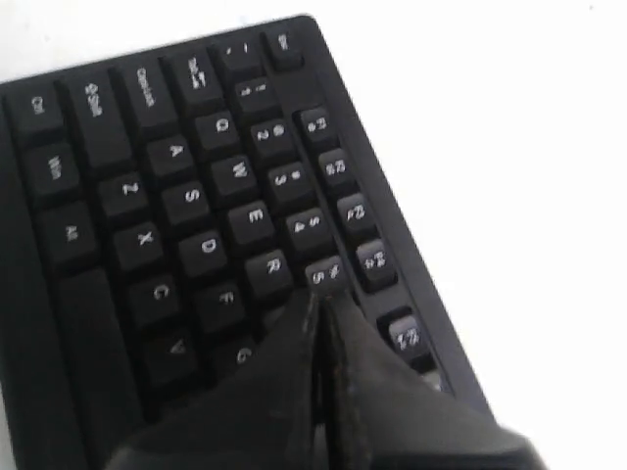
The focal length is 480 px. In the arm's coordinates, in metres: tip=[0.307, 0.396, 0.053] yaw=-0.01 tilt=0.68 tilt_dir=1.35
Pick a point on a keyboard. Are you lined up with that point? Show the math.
Keyboard: at (197, 180)
Where the gripper would land if lowered vertically: (293, 355)
Error right in the image ≈ -0.037 m
Error up in the image ≈ 0.060 m
Image right, in the arm's axes = (cos(yaw), sin(yaw)) = (cos(-0.01), sin(-0.01)) = (1.000, -0.010)
Image up, in the arm's axes = (-sin(yaw), cos(yaw)) = (0.010, 1.000)
Move = error right × image right + error up × image up = -0.037 × (1.000, -0.010) + 0.060 × (0.010, 1.000) = (-0.036, 0.060) m
Goal = tip + move = (0.307, 0.396) + (-0.036, 0.060) = (0.271, 0.456) m
Distance to move = √((-0.036)² + 0.060²) = 0.070 m
Lined up (within 0.02 m)? 0.070 ≥ 0.02, so no
